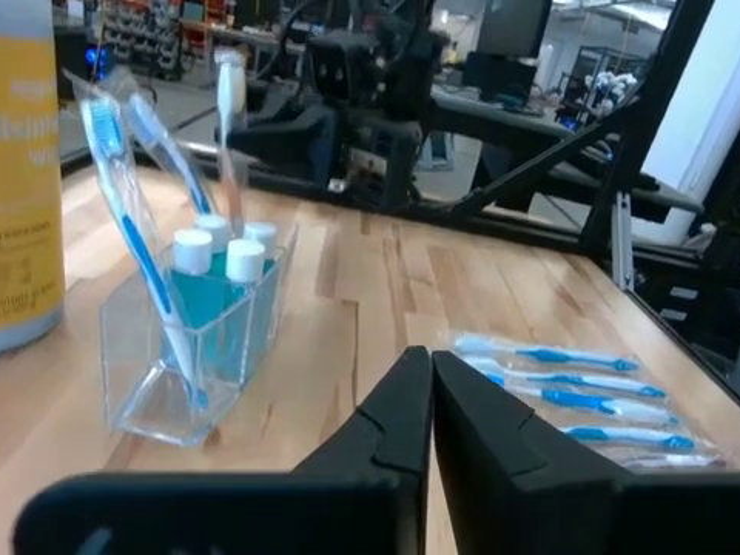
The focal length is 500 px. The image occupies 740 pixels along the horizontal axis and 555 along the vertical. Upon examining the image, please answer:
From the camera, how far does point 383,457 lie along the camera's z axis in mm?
62

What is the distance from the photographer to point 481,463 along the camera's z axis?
0.07 meters

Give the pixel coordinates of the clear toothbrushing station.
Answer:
[153, 358]

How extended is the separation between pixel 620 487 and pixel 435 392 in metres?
0.06

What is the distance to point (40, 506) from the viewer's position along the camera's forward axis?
0.04m

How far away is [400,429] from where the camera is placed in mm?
69

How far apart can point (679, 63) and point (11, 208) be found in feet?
2.43

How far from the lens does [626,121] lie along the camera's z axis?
0.69 m

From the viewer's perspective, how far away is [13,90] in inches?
10.72

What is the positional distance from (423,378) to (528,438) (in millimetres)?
26

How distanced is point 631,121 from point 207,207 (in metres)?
0.61

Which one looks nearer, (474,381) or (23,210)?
(474,381)

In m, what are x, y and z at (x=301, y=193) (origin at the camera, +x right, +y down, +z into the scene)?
(-0.101, -0.124, 0.741)

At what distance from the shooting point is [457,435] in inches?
3.21

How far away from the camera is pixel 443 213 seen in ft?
2.54

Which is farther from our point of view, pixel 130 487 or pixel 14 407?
pixel 14 407

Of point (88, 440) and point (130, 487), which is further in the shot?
point (88, 440)

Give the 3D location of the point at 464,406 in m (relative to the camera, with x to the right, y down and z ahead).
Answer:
(0.015, 0.020, 0.078)
